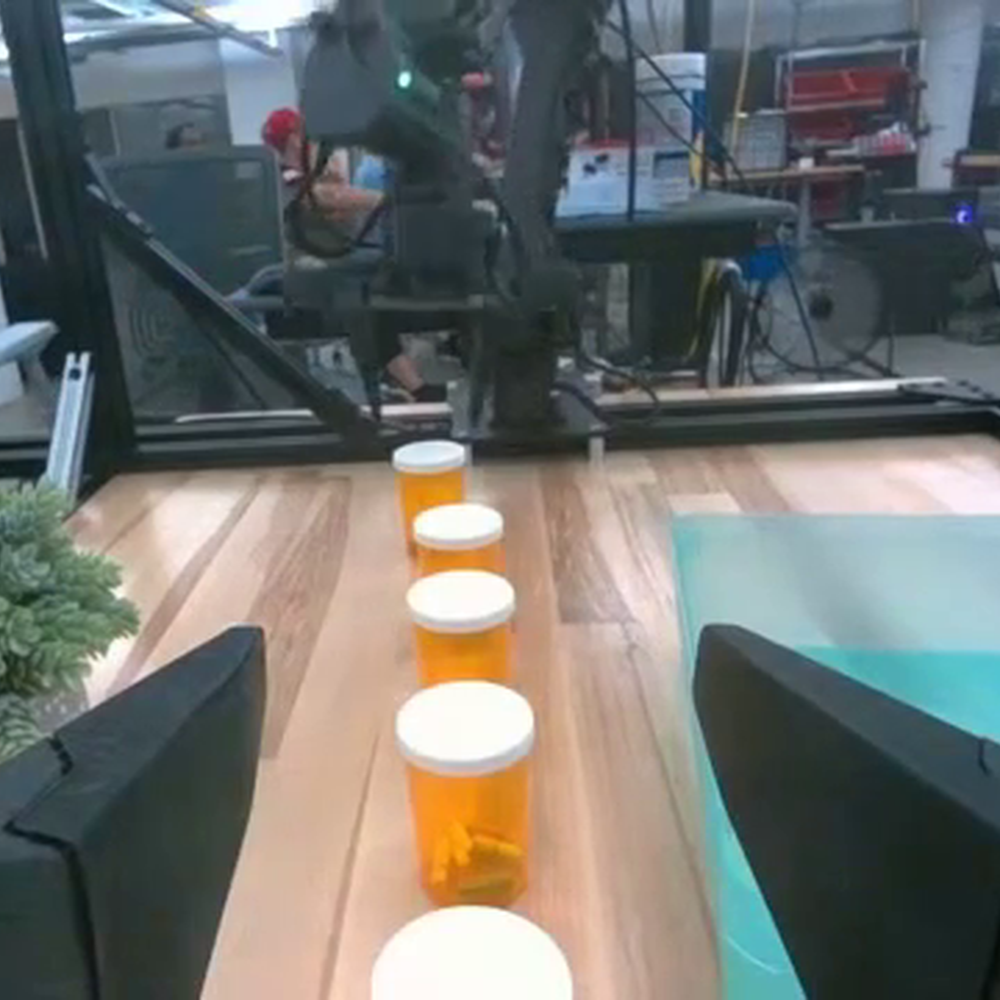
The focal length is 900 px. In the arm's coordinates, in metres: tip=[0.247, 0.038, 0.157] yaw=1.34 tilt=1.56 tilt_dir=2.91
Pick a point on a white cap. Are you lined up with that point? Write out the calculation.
White cap: at (470, 954)
Going straight down, the gripper lands: below the picture
Error right in the picture ≈ 0.003 m
Error up in the picture ≈ 0.065 m
Picture right, in the arm's axes = (cos(yaw), sin(yaw)) = (cos(1.34), sin(1.34)) = (0.229, 0.973)
Picture up, in the arm's axes = (-sin(yaw), cos(yaw)) = (-0.973, 0.229)
Move = error right * picture right + error up * picture up = 0.003 * (0.229, 0.973) + 0.065 * (-0.973, 0.229) = (-0.063, 0.018) m
New position = tip + move = (0.247, 0.038) + (-0.063, 0.018) = (0.184, 0.056) m
Distance to move = sqrt((-0.063)^2 + 0.018^2) = 0.066 m
Lined up (within 0.02 m)? 0.066 >= 0.02, so no
